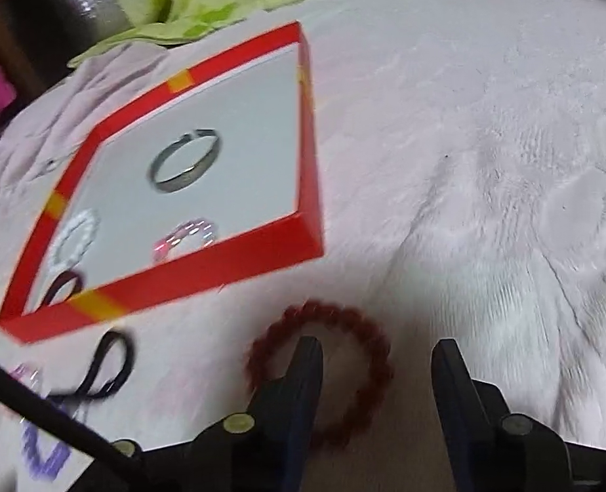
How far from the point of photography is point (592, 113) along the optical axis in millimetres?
180

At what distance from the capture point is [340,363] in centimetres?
15.3

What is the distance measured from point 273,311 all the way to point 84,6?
115.5 cm

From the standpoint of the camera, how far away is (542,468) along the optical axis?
5.7 centimetres

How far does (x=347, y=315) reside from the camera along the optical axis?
16.4 centimetres

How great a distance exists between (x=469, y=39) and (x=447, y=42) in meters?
0.018

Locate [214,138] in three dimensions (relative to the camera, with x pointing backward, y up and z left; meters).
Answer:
(-0.303, 0.083, 0.071)

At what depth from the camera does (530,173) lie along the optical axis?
175 millimetres

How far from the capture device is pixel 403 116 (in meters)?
0.242

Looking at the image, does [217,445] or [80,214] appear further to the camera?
[80,214]

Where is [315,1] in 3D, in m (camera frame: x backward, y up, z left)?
(-0.504, 0.350, -0.004)

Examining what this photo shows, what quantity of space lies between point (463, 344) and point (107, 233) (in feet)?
0.871

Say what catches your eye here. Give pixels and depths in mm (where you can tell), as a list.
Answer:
- red tray (183, 281): 201 mm
- red bead bracelet (367, 349)

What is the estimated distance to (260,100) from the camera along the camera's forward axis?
1.033ft

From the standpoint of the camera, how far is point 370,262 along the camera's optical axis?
18.1cm

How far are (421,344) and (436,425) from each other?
0.032 metres

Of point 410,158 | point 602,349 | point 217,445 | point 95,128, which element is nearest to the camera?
point 217,445

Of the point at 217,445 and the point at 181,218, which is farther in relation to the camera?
the point at 181,218
